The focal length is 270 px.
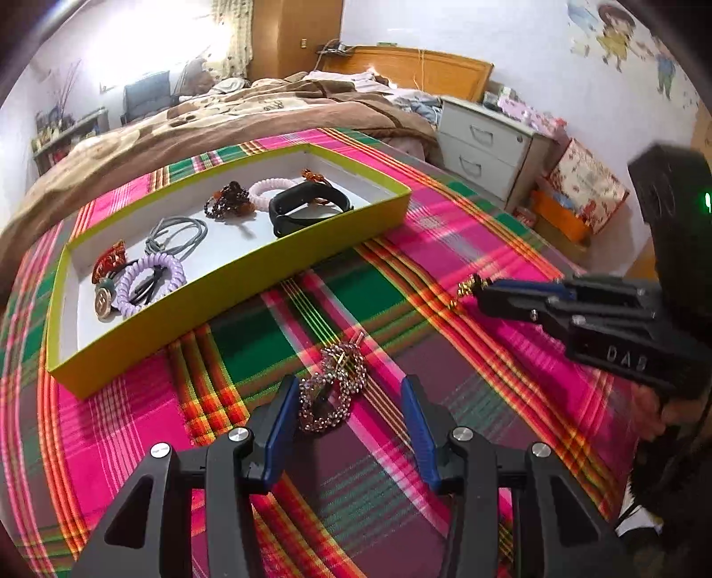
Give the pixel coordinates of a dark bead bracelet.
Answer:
(229, 200)

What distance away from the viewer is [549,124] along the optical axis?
0.725 m

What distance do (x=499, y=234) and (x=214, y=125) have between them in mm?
881

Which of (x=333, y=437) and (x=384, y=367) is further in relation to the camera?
(x=384, y=367)

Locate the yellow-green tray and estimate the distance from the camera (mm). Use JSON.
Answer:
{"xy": [223, 276], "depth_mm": 132}

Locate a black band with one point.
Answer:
(309, 202)

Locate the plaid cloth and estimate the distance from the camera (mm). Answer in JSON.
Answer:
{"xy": [445, 231], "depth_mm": 230}

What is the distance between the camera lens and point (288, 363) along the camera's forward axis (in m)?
0.136

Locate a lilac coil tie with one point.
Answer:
(149, 282)

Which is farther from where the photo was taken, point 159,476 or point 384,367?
point 384,367

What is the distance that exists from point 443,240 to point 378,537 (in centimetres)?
21.6

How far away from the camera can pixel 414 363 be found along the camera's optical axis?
0.143 m

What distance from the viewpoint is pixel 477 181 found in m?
0.899

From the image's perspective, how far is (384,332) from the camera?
0.155m

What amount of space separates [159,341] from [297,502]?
111 mm

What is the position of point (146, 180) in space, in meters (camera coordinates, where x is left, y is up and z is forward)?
(0.288, 0.182, 0.268)

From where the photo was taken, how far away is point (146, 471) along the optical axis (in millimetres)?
51

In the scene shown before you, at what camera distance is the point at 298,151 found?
261mm

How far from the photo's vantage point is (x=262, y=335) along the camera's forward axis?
5.70 inches

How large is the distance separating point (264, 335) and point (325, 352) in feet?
0.115

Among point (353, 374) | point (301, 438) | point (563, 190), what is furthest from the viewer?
point (563, 190)

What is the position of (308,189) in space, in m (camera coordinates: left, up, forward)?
(0.036, 0.100, 0.207)
